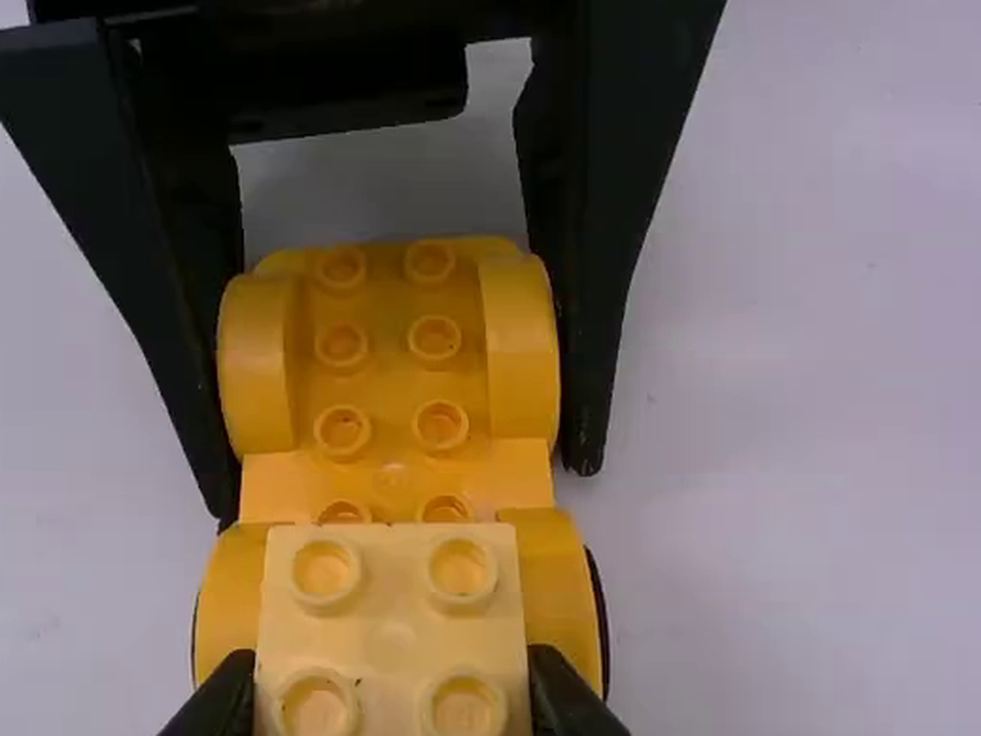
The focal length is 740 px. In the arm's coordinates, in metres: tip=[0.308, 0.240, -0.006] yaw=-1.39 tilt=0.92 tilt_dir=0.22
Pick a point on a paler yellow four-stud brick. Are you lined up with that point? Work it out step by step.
Paler yellow four-stud brick: pixel (392, 685)
Where the gripper would land, going straight down: (402, 691)
Error right in the picture: about -0.001 m
Error up in the picture: about -0.001 m
Picture right, in the arm's axes = (cos(yaw), sin(yaw)) = (cos(-1.39), sin(-1.39)) = (0.180, -0.984)
Picture up, in the arm's axes = (-sin(yaw), cos(yaw)) = (0.984, 0.180)
Move = error right * picture right + error up * picture up = -0.001 * (0.180, -0.984) + (-0.001) * (0.984, 0.180) = (-0.001, 0.001) m
Goal = tip + move = (0.308, 0.240) + (-0.001, 0.001) = (0.307, 0.241) m
Length of the move = sqrt((-0.001)^2 + 0.001^2) = 0.001 m
Lined up (within 0.02 m)? 0.001 < 0.02, so yes
